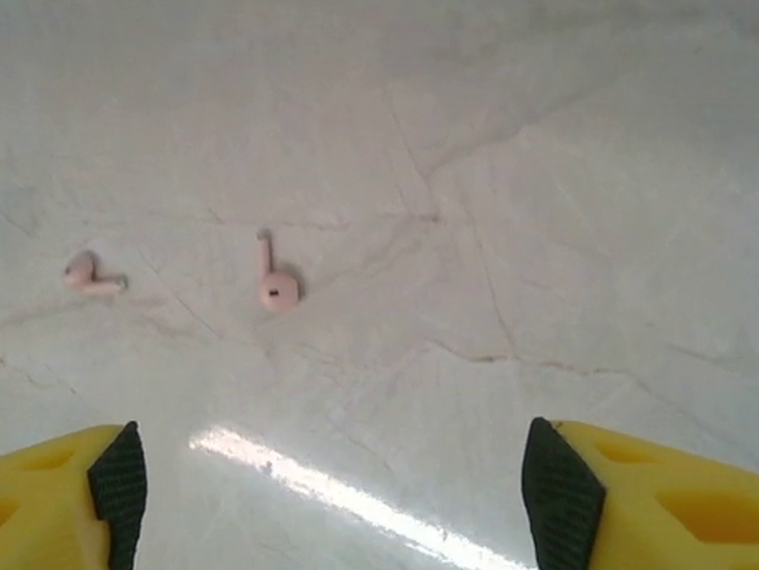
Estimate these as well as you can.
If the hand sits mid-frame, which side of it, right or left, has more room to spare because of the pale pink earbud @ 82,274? right
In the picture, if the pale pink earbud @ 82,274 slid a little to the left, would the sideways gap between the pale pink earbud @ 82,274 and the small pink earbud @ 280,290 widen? yes
